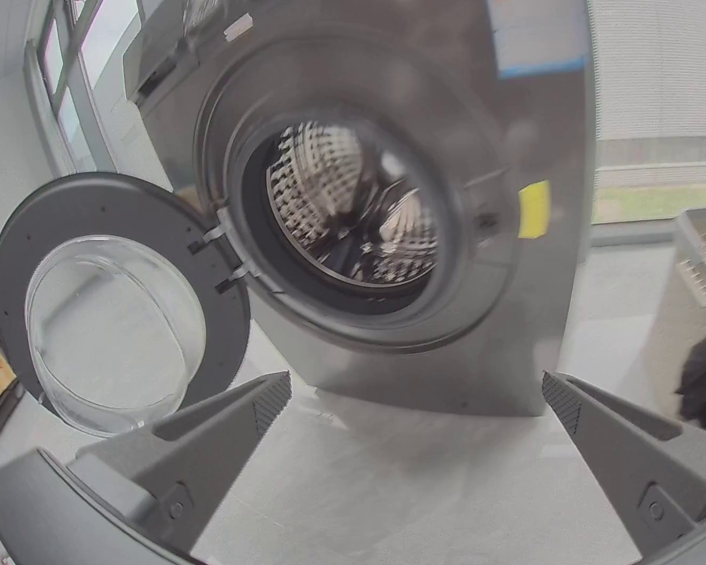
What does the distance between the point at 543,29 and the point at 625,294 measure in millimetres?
784

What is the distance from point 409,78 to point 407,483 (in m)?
0.642

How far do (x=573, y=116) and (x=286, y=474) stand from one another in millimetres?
791

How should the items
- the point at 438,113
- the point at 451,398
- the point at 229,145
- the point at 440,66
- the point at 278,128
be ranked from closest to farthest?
the point at 440,66
the point at 438,113
the point at 278,128
the point at 229,145
the point at 451,398

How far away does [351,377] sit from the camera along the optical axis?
0.578 m

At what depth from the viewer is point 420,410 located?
0.579m

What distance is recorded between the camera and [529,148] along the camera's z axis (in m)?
0.172

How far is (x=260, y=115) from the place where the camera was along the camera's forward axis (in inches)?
10.37

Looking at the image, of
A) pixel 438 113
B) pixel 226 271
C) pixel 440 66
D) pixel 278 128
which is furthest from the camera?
pixel 226 271

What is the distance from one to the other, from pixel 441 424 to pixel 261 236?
0.512 metres

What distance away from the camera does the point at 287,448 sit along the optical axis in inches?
25.10

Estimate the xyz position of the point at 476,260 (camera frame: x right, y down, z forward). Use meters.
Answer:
(0.131, -0.021, 0.273)

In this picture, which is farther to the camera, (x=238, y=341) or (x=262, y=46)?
(x=238, y=341)

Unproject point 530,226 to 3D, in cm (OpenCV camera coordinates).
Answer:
(16.5, -4.8, 21.7)

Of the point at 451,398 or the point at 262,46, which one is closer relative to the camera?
the point at 262,46

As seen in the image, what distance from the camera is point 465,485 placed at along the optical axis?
1.426ft

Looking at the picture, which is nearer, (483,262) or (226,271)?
(483,262)

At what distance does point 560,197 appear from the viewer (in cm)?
18.6

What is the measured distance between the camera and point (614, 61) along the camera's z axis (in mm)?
370

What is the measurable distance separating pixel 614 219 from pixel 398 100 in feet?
3.232

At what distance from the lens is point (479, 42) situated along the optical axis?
13.6 centimetres

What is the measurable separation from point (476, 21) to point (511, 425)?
644 millimetres

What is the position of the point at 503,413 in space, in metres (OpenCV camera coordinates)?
(0.284, 0.272, 0.474)
